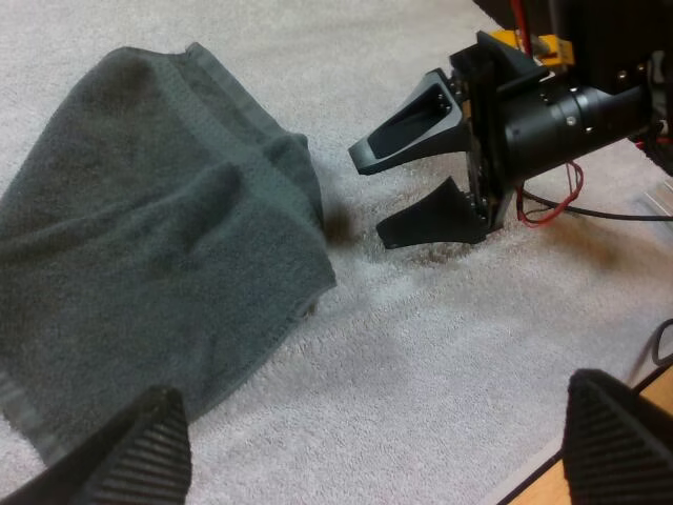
Prompt: From the viewpoint of this shot, is the spot at <484, 188> under 23 centimeters away?
Response: No

Prompt: At what distance from the camera does the spot at <180, 285> appear? Use centimeters. A rough figure will do.
Response: 42

Prompt: What's the camera depth reading for the spot at <218, 299>? Use centimeters. A rough figure will do.
Response: 42

